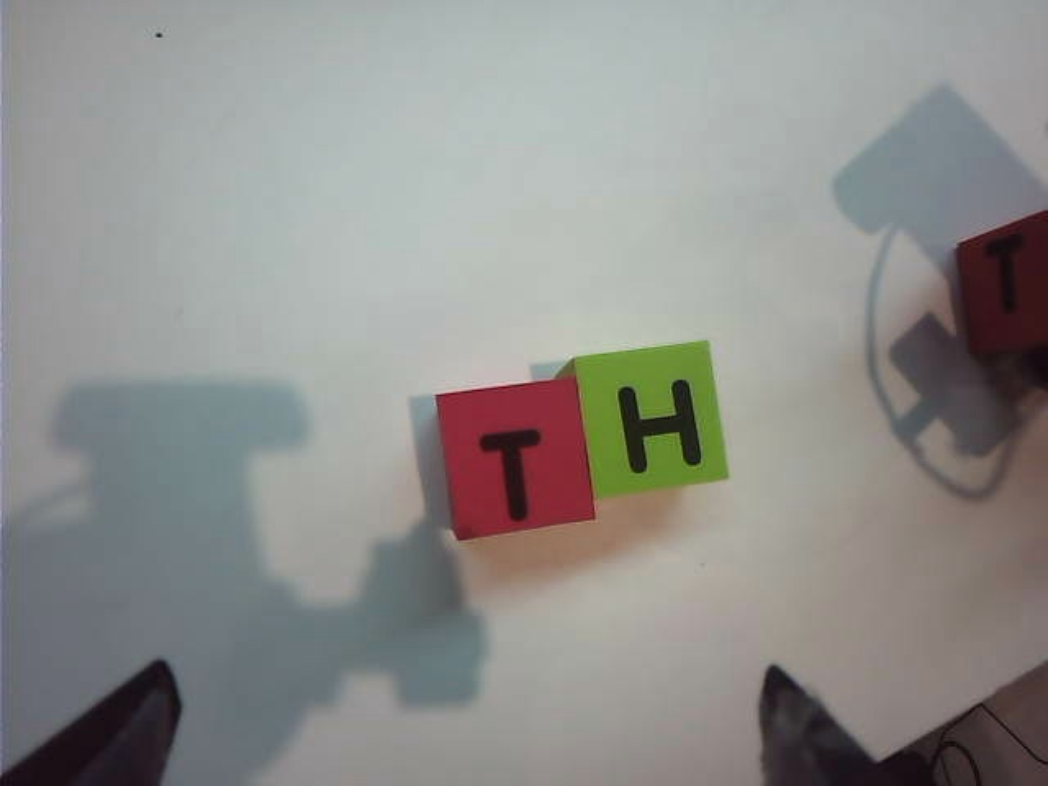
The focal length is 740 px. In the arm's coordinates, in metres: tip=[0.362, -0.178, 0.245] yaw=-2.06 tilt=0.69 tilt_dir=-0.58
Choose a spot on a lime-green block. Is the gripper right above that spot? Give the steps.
Lime-green block: at (650, 420)
Going straight down, the gripper lands at: (474, 582)
Error right in the picture ≈ 0.061 m
Error up in the picture ≈ 0.061 m
Picture right, in the arm's axes = (cos(yaw), sin(yaw)) = (cos(-2.06), sin(-2.06)) = (-0.470, -0.883)
Picture up, in the arm's axes = (-sin(yaw), cos(yaw)) = (0.883, -0.470)
Move = error right * picture right + error up * picture up = 0.061 * (-0.470, -0.883) + 0.061 * (0.883, -0.470) = (0.025, -0.083) m
Target = tip + move = (0.362, -0.178) + (0.025, -0.083) = (0.387, -0.261) m
Distance to move = sqrt(0.025^2 + (-0.083)^2) = 0.087 m
Lined up (within 0.02 m)? 0.087 >= 0.02, so no
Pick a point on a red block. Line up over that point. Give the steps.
Red block: at (516, 459)
Going straight down, the gripper lands at: (474, 582)
Error right in the picture ≈ 0.014 m
Error up in the picture ≈ 0.045 m
Picture right, in the arm's axes = (cos(yaw), sin(yaw)) = (cos(-2.06), sin(-2.06)) = (-0.470, -0.883)
Picture up, in the arm's axes = (-sin(yaw), cos(yaw)) = (0.883, -0.470)
Move = error right * picture right + error up * picture up = 0.014 * (-0.470, -0.883) + 0.045 * (0.883, -0.470) = (0.033, -0.034) m
Target = tip + move = (0.362, -0.178) + (0.033, -0.034) = (0.395, -0.212) m
Distance to move = sqrt(0.033^2 + (-0.034)^2) = 0.047 m
Lined up already (within 0.02 m)? 0.047 >= 0.02, so no
